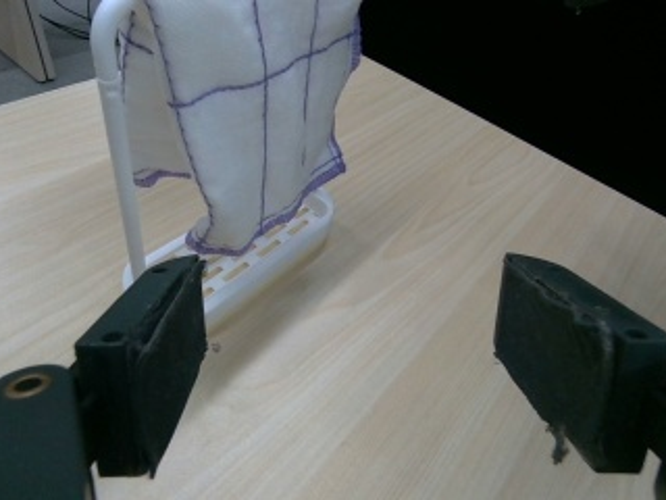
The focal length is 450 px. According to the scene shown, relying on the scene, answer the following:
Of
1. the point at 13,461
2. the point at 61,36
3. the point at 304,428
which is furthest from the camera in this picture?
the point at 61,36

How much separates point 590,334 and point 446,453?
214mm

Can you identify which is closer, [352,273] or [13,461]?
[13,461]

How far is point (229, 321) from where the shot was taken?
0.29 meters

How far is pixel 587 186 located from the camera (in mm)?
478

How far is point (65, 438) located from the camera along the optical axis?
0.05 meters

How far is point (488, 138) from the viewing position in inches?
20.00

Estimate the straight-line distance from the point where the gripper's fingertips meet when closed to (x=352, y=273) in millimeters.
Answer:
223

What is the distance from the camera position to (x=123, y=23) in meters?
0.16

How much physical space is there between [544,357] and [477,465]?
0.678 ft

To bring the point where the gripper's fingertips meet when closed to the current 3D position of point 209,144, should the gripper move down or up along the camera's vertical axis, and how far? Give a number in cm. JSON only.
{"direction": "up", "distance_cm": 5.1}

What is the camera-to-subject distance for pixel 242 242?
231mm

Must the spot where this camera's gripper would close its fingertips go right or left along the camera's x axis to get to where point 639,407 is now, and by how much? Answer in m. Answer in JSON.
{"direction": "right", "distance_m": 0.041}

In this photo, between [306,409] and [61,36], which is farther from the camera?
[61,36]

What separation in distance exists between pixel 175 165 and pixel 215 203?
1.96 inches

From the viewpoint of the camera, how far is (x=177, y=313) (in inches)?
3.12

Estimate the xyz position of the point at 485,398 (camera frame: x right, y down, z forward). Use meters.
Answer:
(0.096, 0.094, 0.287)

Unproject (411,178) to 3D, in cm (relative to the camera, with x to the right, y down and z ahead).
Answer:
(7.3, -6.8, 43.0)

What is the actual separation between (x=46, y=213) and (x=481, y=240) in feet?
1.12

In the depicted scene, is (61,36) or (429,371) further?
(61,36)

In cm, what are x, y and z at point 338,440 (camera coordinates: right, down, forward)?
(0.3, 10.6, 25.1)

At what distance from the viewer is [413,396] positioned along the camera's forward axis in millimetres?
278

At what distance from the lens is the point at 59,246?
300 mm

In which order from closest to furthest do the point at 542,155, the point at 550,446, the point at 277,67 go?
the point at 277,67, the point at 550,446, the point at 542,155

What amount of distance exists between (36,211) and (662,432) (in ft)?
1.20

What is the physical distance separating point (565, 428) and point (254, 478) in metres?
0.19

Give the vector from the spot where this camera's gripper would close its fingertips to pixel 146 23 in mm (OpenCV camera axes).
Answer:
(-69, -85, 38)
